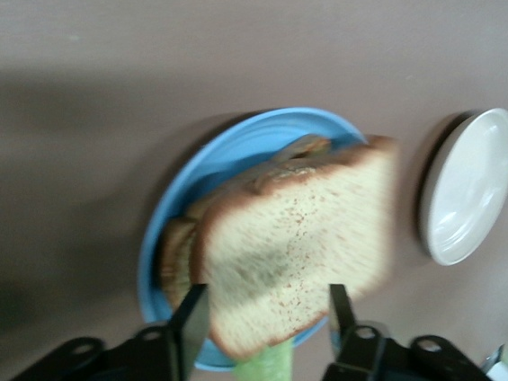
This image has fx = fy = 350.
| fingertips nearer the slice @ (304,227) or the blue plate @ (246,145) | slice |
